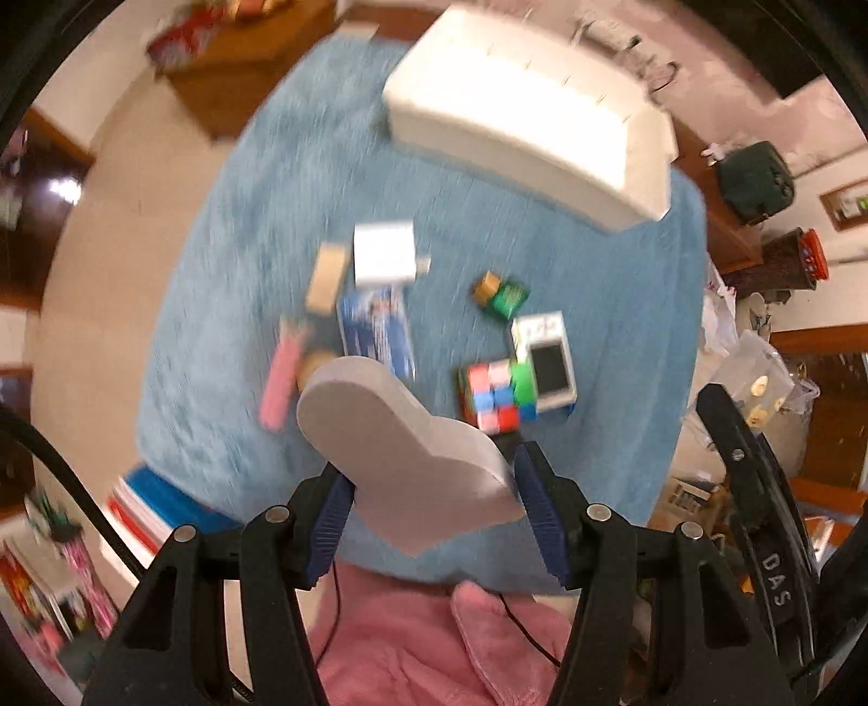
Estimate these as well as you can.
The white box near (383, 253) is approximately 58 mm in width.
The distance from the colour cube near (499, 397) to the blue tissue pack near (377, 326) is 121 mm.
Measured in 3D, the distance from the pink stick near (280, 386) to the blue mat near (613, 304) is 372 mm.
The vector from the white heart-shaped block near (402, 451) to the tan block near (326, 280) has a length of 231 mm.
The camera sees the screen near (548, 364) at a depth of 319 mm.
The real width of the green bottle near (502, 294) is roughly 47 mm.
